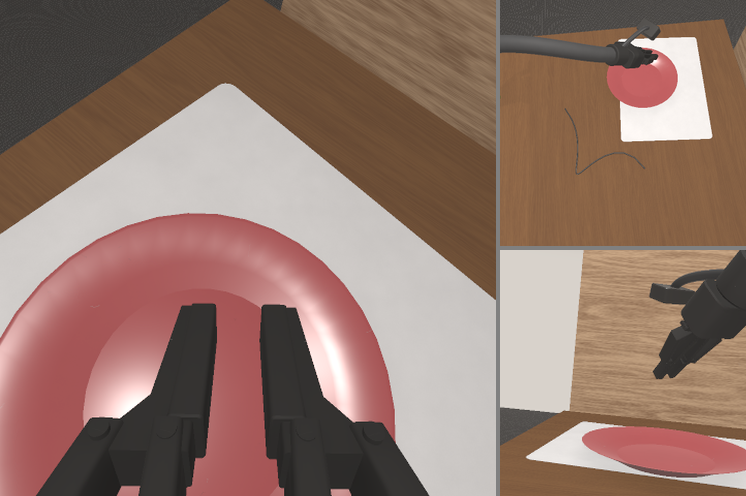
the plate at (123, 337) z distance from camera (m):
0.226
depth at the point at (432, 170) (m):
0.332
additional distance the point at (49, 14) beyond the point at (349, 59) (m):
0.889
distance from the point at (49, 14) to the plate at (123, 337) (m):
1.626
